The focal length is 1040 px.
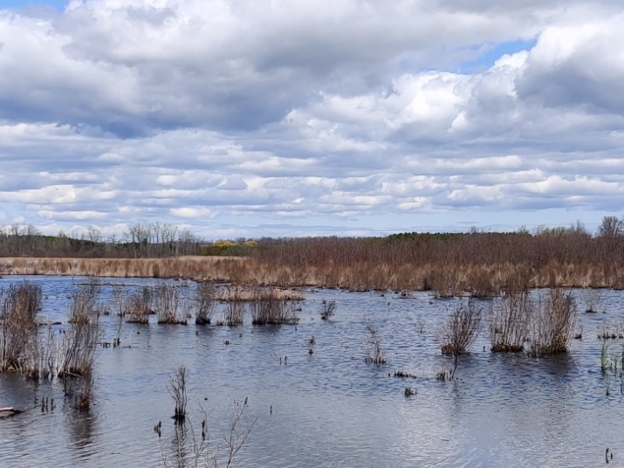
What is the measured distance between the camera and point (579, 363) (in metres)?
23.2

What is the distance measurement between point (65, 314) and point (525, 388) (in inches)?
799

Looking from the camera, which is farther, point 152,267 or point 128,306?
point 152,267

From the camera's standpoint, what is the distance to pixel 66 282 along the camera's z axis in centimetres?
6200

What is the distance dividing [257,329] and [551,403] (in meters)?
14.8

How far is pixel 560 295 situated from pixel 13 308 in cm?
1399

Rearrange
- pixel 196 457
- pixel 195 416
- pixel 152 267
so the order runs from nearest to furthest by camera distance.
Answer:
pixel 196 457, pixel 195 416, pixel 152 267

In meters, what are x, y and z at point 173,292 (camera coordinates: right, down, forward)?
(-4.96, 2.13, 37.41)

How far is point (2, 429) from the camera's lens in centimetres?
1536

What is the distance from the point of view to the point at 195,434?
48.5ft

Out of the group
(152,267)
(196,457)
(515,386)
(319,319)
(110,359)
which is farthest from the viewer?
(152,267)

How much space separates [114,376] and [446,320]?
14647 millimetres

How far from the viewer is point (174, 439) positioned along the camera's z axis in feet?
47.4

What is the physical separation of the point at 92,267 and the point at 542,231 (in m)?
31.6

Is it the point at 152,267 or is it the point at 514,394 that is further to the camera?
the point at 152,267

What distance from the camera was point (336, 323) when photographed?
32.9 m

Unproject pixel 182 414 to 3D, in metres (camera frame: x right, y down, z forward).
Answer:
(-1.98, 2.77, 15.99)

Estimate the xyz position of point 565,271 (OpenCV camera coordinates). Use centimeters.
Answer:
(1289, 195, 5262)

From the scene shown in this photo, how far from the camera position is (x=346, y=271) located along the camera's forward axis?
5350cm

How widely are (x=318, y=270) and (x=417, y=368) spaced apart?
33460 millimetres

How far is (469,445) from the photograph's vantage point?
47.2 feet

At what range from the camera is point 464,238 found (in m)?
64.6

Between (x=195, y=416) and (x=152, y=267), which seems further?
(x=152, y=267)
